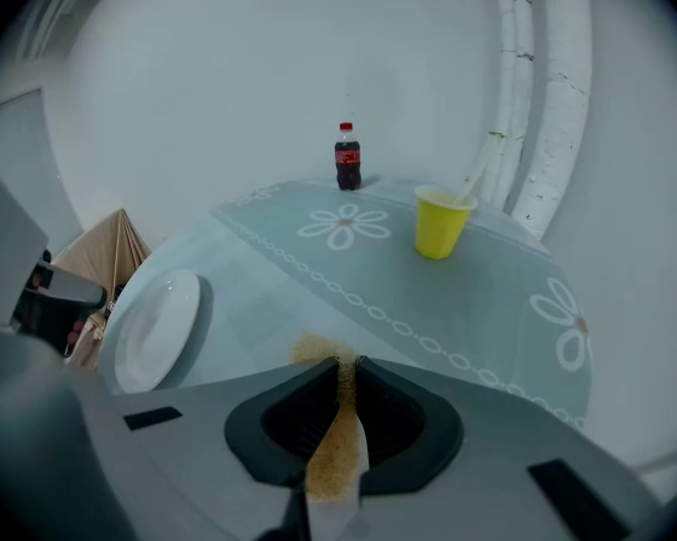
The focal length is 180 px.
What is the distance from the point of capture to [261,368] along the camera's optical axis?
13.3 centimetres

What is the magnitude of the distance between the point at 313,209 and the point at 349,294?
240mm

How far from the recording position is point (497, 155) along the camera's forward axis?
328 mm

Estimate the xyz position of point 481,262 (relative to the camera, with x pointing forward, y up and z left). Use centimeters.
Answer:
(20.2, 1.0, -18.8)

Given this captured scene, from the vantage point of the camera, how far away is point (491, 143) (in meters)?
0.144

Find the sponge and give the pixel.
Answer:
(337,446)

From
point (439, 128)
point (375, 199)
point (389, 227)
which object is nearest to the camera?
point (389, 227)

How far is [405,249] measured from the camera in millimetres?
236

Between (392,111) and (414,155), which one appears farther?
(414,155)

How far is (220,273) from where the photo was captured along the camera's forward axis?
0.233 m

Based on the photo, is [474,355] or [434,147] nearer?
[474,355]

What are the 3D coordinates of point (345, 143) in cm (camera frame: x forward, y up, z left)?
(37.4, 29.5, -1.3)

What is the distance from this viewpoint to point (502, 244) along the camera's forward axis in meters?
0.228

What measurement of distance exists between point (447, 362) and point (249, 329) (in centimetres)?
17.6

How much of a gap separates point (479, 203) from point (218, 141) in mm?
1066

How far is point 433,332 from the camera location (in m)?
0.143

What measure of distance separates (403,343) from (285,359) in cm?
9.7

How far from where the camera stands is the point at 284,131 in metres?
0.636
